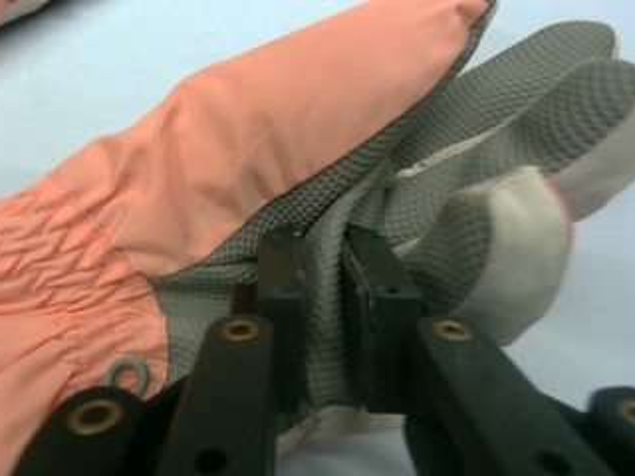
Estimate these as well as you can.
Tell me the distance from the camera to the surface at 393,429. [cm] No need to be exact. Return JSON.
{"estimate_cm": 10}
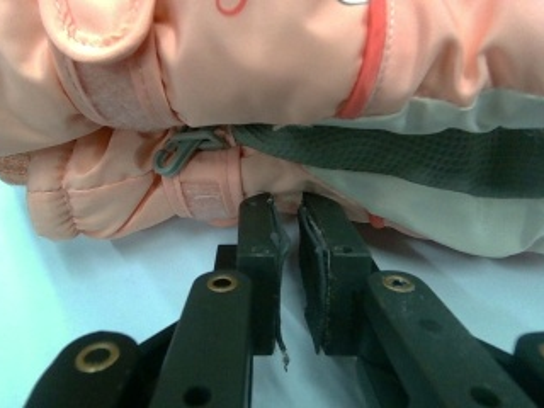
Tell me the distance from the camera to the surface at 471,55. [cm] No need to be exact. Return JSON.
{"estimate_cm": 7}
